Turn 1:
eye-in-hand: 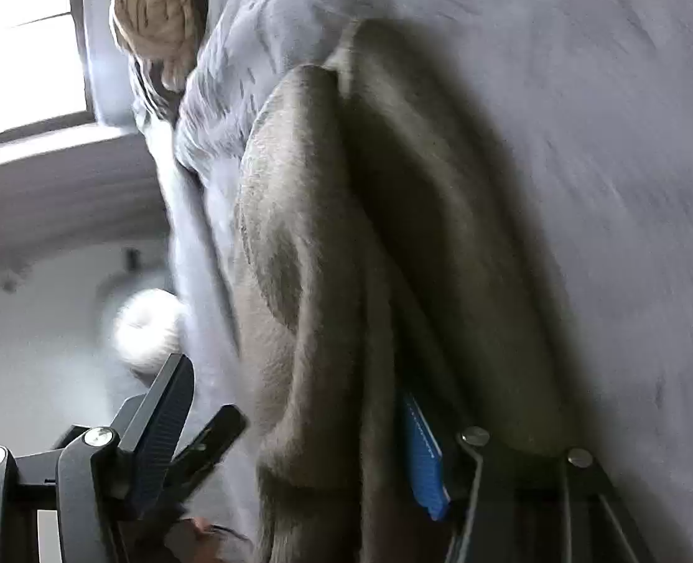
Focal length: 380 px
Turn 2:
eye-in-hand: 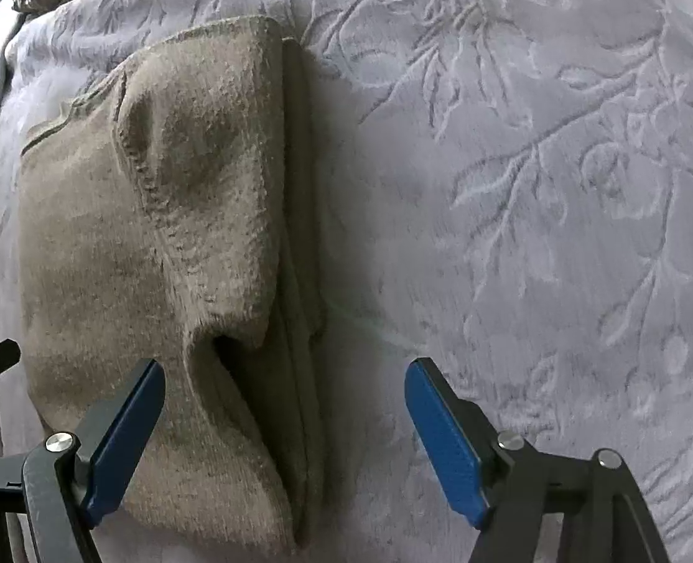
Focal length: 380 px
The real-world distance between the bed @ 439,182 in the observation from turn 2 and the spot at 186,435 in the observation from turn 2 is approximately 15 centimetres.
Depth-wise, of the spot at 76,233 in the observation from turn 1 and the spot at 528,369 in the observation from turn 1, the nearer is the spot at 528,369 in the observation from turn 1.
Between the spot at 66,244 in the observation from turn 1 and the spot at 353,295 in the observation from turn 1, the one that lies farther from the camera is the spot at 66,244 in the observation from turn 1.
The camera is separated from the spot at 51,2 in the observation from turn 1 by 106 centimetres.
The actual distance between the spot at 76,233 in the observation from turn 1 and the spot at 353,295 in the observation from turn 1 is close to 266 centimetres.
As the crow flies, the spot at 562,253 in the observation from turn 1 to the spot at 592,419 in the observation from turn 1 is 4 centimetres.
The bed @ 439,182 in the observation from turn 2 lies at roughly 15 centimetres from the camera.
